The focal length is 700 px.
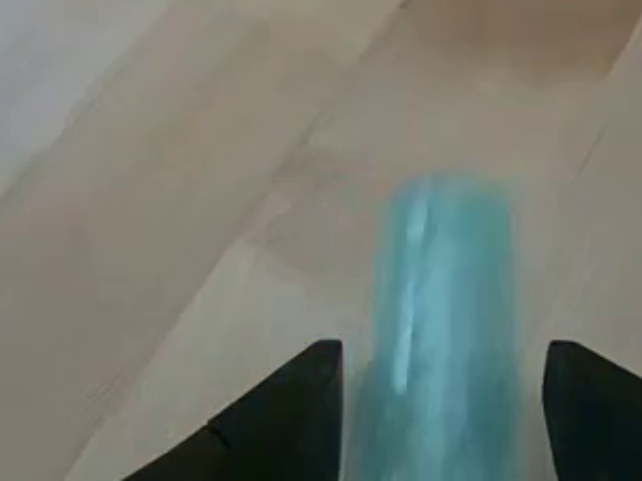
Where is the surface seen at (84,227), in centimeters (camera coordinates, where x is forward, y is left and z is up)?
(14.5, 4.8, 0.2)

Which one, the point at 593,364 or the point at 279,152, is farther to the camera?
the point at 279,152

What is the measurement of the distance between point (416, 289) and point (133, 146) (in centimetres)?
6.9

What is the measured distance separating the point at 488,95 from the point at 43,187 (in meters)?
0.10

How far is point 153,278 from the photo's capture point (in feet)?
0.46

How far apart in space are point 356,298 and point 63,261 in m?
0.06

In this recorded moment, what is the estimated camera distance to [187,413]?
0.13 meters

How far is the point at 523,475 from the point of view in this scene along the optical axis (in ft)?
0.38

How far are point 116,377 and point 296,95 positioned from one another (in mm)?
70

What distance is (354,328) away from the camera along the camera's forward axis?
0.424 ft

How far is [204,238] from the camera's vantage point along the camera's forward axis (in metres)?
0.14

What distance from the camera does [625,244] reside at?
13.0cm

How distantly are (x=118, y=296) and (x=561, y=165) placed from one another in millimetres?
92

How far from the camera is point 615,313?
0.12 m

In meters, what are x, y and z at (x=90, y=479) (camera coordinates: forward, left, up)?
(0.123, 0.040, -0.042)

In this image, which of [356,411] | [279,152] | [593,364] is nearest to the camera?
[593,364]

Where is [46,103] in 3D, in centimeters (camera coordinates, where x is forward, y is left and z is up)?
(16.0, 6.1, 3.0)

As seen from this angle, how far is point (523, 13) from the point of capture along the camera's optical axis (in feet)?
0.51

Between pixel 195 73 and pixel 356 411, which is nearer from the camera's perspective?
pixel 356 411

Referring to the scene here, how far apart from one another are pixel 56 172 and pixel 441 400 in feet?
0.31

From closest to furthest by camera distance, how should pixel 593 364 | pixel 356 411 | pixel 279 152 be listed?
pixel 593 364
pixel 356 411
pixel 279 152

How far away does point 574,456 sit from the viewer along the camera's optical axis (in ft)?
0.30

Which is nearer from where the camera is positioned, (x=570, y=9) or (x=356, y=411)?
(x=356, y=411)
